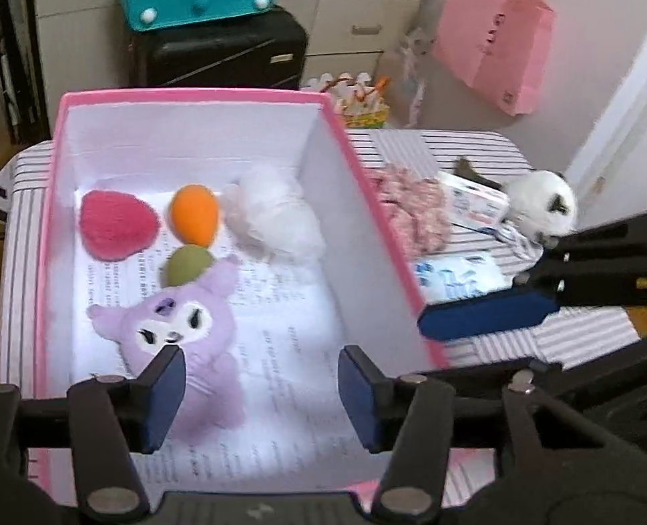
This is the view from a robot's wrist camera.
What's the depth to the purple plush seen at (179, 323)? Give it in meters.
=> 0.299 m or so.
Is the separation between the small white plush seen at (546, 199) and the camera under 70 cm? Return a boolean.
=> true
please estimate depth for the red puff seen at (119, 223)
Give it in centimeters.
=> It's roughly 34.4 cm from the lens.
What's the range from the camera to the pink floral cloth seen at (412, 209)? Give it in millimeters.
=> It's roughly 441 mm from the lens.
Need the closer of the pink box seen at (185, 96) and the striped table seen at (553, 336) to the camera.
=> The pink box is in front.
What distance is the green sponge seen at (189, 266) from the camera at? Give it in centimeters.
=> Roughly 32.8 cm.
